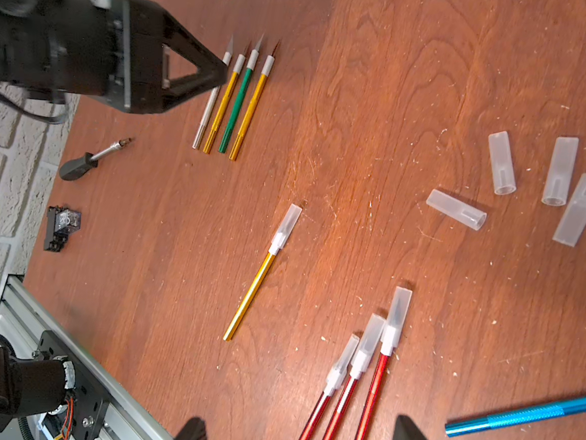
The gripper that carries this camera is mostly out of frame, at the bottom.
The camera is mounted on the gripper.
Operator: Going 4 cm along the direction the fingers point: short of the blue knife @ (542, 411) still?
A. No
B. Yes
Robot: B.
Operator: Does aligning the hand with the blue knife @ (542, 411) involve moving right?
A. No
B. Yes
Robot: B.
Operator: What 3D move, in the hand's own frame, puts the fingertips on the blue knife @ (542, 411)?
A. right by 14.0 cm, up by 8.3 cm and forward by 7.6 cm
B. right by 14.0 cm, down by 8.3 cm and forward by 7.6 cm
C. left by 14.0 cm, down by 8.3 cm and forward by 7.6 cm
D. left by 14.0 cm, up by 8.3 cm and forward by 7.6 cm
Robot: B.
